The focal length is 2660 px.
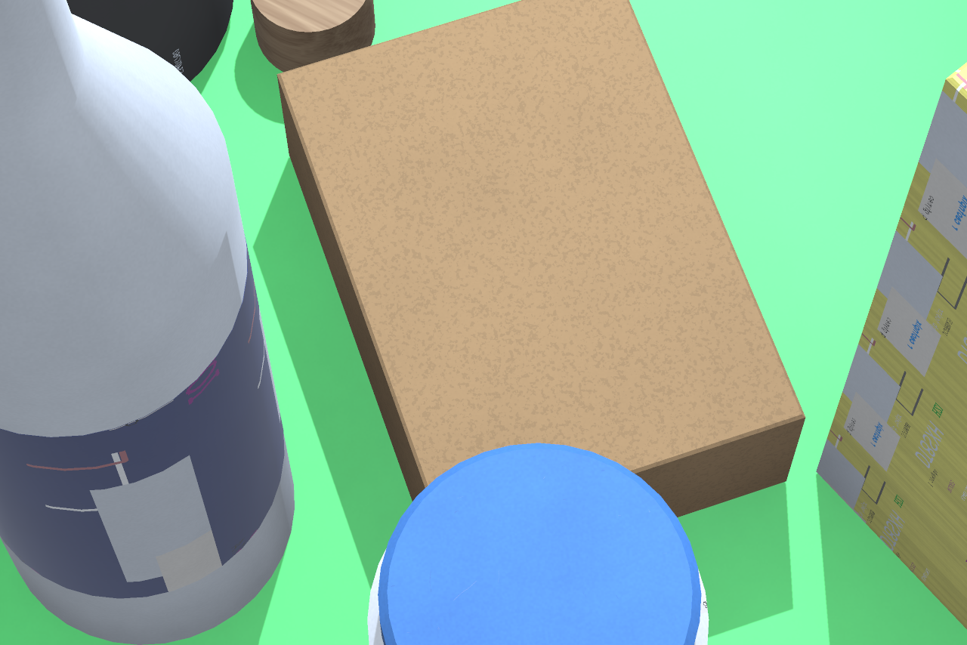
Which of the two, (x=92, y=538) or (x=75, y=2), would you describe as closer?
(x=92, y=538)

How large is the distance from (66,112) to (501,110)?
228mm

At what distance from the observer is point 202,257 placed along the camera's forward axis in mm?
517

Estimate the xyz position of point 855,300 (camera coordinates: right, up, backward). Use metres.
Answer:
(0.101, 0.006, -0.720)

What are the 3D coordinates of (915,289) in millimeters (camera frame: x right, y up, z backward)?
(93, 7, -574)

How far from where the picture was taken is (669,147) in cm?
68.5

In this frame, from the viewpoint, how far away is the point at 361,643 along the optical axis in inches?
26.86

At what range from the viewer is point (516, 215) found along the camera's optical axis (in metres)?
0.677

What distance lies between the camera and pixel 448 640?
1.796ft

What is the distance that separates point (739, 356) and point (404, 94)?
11.2 cm

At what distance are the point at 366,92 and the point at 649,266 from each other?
8.8 cm

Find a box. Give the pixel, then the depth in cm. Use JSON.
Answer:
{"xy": [538, 253], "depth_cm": 67.3}

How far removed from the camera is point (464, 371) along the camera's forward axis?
660 millimetres

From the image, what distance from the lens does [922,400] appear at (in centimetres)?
61.1

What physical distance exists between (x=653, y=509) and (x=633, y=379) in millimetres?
104

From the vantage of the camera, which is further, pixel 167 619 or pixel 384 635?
pixel 167 619

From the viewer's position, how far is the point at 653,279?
0.670 meters

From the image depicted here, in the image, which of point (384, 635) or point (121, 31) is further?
point (121, 31)
